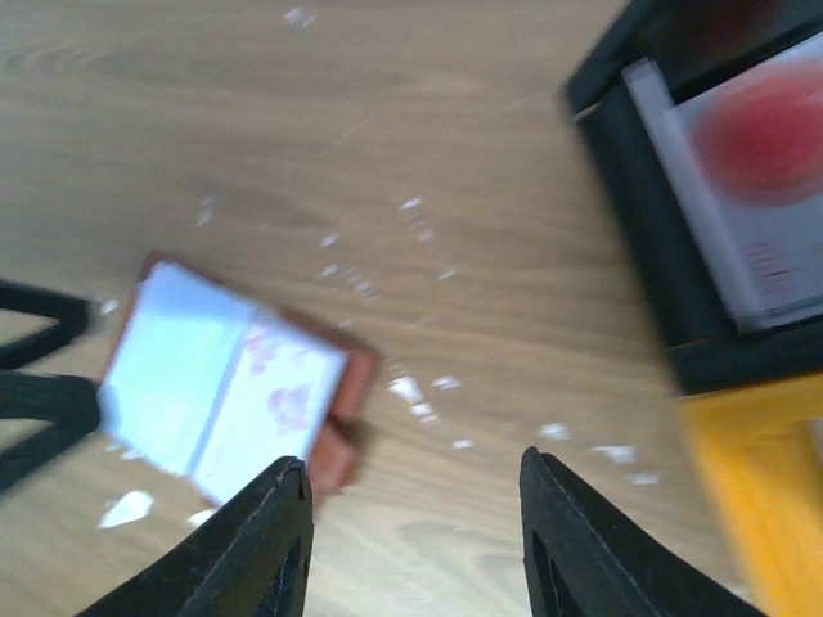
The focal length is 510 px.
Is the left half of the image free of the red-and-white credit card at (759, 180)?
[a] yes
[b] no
a

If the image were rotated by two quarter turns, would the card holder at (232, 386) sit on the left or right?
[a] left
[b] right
b

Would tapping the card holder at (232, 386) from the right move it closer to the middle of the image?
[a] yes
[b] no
b

